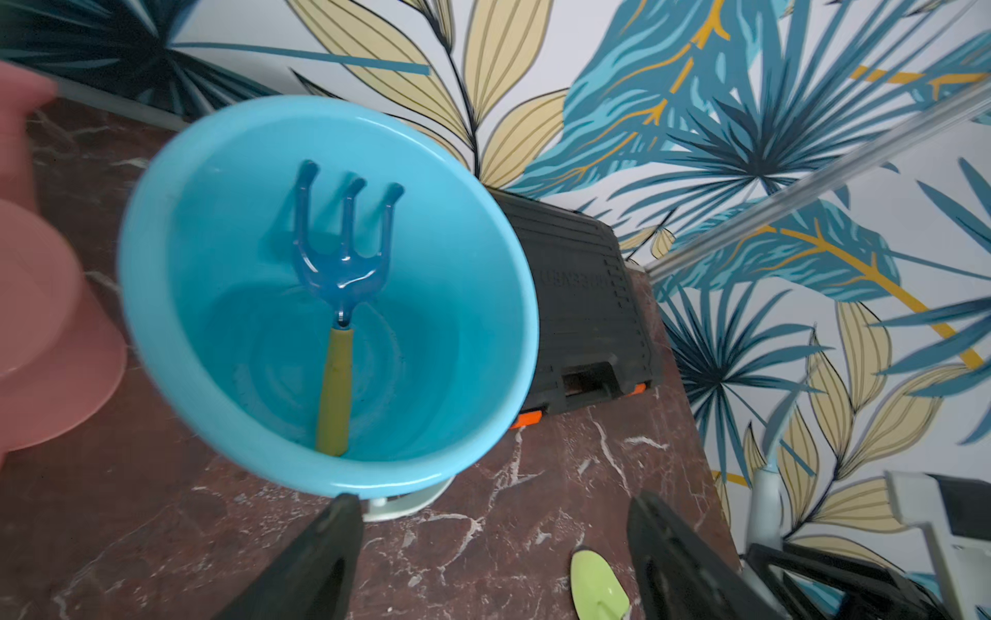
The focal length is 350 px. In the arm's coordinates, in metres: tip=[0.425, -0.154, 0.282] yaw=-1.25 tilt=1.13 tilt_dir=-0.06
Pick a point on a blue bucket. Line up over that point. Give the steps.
Blue bucket: at (252, 369)
Where the gripper would land: (374, 513)
Error right in the image ~ -0.058 m
Error up in the image ~ 0.101 m
Image right, in the arm's axes = (cos(yaw), sin(yaw)) = (cos(-1.25), sin(-1.25)) = (0.315, -0.949)
Image up, in the arm's axes = (-sin(yaw), cos(yaw)) = (0.949, 0.315)
Move = error right * image right + error up * image up = -0.058 * (0.315, -0.949) + 0.101 * (0.949, 0.315) = (0.078, 0.087) m
New position = tip + move = (0.425, -0.154) + (0.078, 0.087) = (0.503, -0.067) m
Distance to move = sqrt(0.078**2 + 0.087**2) = 0.117 m
Lined up to begin with (within 0.02 m)? 0.117 >= 0.02, so no
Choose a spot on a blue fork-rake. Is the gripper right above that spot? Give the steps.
Blue fork-rake: at (342, 276)
Where the gripper would land: (374, 513)
Error right in the image ~ -0.025 m
Error up in the image ~ 0.147 m
Image right, in the arm's axes = (cos(yaw), sin(yaw)) = (cos(-1.25), sin(-1.25)) = (0.315, -0.949)
Image up, in the arm's axes = (-sin(yaw), cos(yaw)) = (0.949, 0.315)
Move = error right * image right + error up * image up = -0.025 * (0.315, -0.949) + 0.147 * (0.949, 0.315) = (0.132, 0.070) m
New position = tip + move = (0.425, -0.154) + (0.132, 0.070) = (0.557, -0.084) m
Distance to move = sqrt(0.132**2 + 0.070**2) = 0.149 m
Lined up (within 0.02 m)? 0.149 >= 0.02, so no
